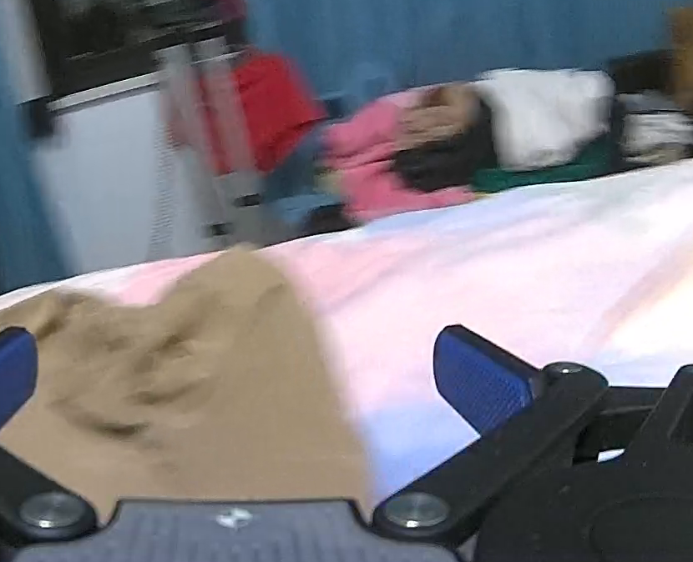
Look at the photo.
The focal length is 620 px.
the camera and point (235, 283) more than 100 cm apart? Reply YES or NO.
NO
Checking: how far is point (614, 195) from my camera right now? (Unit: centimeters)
That's 67.8 cm.
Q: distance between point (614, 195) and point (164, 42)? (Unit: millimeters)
About 861 mm, straight-line.
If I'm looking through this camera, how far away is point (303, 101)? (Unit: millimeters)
Close to 1317 mm.
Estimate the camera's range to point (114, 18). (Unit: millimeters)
About 1705 mm.
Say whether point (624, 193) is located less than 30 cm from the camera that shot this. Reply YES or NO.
NO
